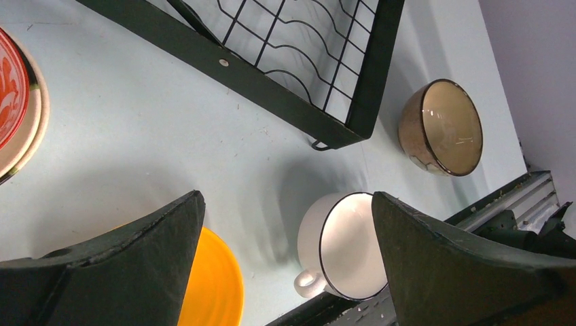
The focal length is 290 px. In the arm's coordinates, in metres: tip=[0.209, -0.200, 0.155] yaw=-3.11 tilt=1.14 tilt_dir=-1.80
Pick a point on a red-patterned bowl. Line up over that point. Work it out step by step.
Red-patterned bowl: at (15, 86)
Spot straight below the gripper: (211, 208)
Offset right in the picture ≈ -0.138 m
Offset up in the picture ≈ 0.068 m
Picture right, in the arm's axes = (cos(yaw), sin(yaw)) = (cos(-3.11), sin(-3.11)) = (-1.000, -0.032)
Picture up, in the arm's axes = (-sin(yaw), cos(yaw)) = (0.032, -1.000)
Move = offset right × picture right + offset up × picture up = -0.138 × (-1.000, -0.032) + 0.068 × (0.032, -1.000) = (0.140, -0.064) m
Goal = tip + move = (0.209, -0.200) + (0.140, -0.064) = (0.349, -0.264) m
Distance to move = √(0.140² + (-0.064)²) = 0.154 m
Lined up before the move (within 0.02 m)? 0.154 ≥ 0.02, so no
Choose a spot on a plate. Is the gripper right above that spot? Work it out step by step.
Plate: at (212, 305)
Spot straight below the gripper: (211, 208)
Offset right in the picture ≈ -0.004 m
Offset up in the picture ≈ -0.080 m
Picture right, in the arm's axes = (cos(yaw), sin(yaw)) = (cos(-3.11), sin(-3.11)) = (-1.000, -0.032)
Picture up, in the arm's axes = (-sin(yaw), cos(yaw)) = (0.032, -1.000)
Move = offset right × picture right + offset up × picture up = -0.004 × (-1.000, -0.032) + (-0.080) × (0.032, -1.000) = (0.001, 0.080) m
Goal = tip + move = (0.209, -0.200) + (0.001, 0.080) = (0.210, -0.120) m
Distance to move = √(0.001² + 0.080²) = 0.080 m
Lined up (within 0.02 m)? 0.080 ≥ 0.02, so no
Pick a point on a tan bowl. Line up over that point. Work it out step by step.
Tan bowl: at (441, 127)
Spot straight below the gripper: (211, 208)
Offset right in the picture ≈ 0.323 m
Offset up in the picture ≈ 0.122 m
Picture right, in the arm's axes = (cos(yaw), sin(yaw)) = (cos(-3.11), sin(-3.11)) = (-1.000, -0.032)
Picture up, in the arm's axes = (-sin(yaw), cos(yaw)) = (0.032, -1.000)
Move = offset right × picture right + offset up × picture up = 0.323 × (-1.000, -0.032) + 0.122 × (0.032, -1.000) = (-0.319, -0.132) m
Goal = tip + move = (0.209, -0.200) + (-0.319, -0.132) = (-0.110, -0.332) m
Distance to move = √((-0.319)² + (-0.132)²) = 0.345 m
Lined up before the move (within 0.02 m)? 0.345 ≥ 0.02, so no
